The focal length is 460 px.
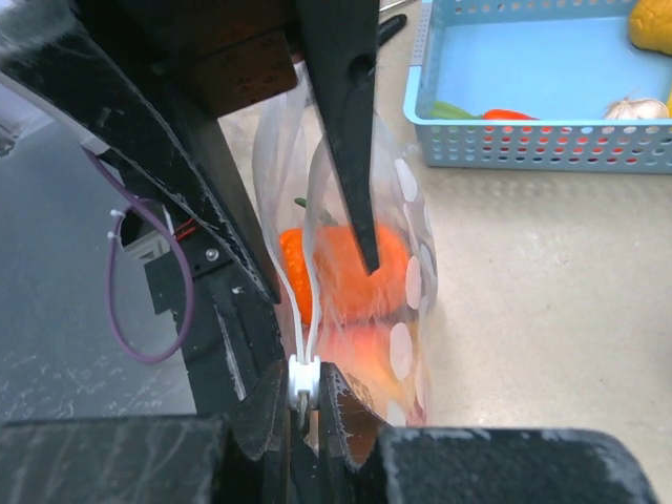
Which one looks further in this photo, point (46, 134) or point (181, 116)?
point (46, 134)

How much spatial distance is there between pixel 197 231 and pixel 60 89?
1.346ft

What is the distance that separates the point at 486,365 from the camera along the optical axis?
38.9 centimetres

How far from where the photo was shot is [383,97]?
0.529 meters

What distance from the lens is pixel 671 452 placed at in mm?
337

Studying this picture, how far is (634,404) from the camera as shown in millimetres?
354

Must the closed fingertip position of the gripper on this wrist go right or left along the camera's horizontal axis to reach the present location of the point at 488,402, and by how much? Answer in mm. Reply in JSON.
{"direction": "right", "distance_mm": 134}

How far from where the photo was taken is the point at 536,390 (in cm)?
37.3

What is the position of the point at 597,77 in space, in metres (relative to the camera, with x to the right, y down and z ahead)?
(0.262, -0.175, 0.469)

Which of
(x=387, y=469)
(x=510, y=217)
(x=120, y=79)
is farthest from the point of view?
(x=510, y=217)

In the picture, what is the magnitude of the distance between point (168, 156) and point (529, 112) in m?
0.436

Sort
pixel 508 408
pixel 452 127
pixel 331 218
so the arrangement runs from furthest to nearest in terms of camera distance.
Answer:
pixel 452 127 > pixel 508 408 > pixel 331 218

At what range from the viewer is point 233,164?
0.557ft

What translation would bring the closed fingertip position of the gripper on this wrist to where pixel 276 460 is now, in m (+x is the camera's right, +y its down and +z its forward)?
(0.000, -0.002, -0.068)

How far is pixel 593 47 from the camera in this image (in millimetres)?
483

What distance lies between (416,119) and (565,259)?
0.180 meters

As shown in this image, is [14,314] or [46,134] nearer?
[14,314]

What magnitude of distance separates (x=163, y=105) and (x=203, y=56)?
0.85 inches

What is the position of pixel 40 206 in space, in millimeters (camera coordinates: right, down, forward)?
(-391, -61, 579)

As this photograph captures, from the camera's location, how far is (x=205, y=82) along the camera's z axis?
0.141m

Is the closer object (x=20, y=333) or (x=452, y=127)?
(x=452, y=127)

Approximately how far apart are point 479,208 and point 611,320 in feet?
0.483

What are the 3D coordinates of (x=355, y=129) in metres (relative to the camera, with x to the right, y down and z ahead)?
(0.006, -0.036, 0.136)

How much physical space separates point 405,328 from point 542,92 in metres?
0.360

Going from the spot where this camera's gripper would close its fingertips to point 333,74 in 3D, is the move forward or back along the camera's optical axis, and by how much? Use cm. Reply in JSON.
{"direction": "back", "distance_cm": 2.3}

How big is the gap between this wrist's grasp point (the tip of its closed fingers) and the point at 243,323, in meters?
0.318

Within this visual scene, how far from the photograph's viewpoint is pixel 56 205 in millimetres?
573
